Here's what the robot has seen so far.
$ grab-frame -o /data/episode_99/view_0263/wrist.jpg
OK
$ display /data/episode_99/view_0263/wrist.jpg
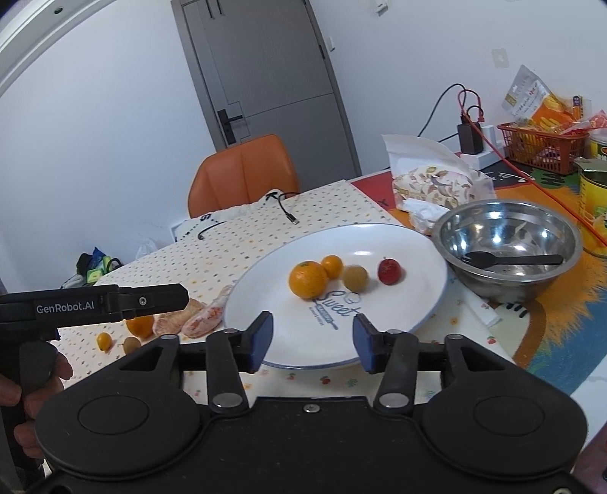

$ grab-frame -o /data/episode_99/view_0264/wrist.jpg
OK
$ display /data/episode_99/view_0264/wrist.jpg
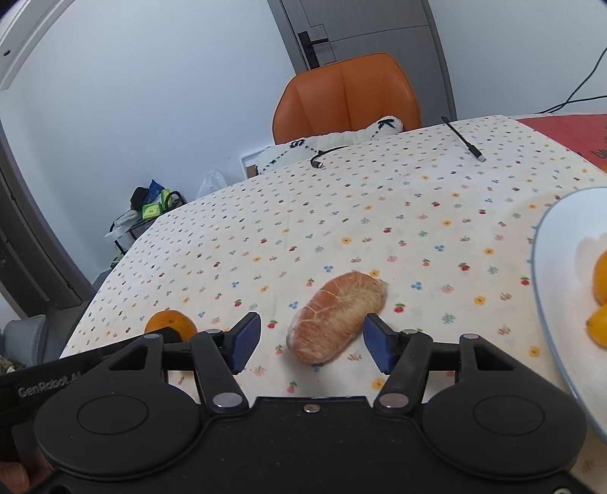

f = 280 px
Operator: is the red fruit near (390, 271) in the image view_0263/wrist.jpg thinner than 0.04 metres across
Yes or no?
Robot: Yes.
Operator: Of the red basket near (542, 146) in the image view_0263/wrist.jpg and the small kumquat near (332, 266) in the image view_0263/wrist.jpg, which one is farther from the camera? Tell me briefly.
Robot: The farther one is the red basket.
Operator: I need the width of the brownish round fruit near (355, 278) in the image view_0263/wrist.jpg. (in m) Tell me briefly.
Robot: The brownish round fruit near (355, 278) in the image view_0263/wrist.jpg: about 0.028 metres.
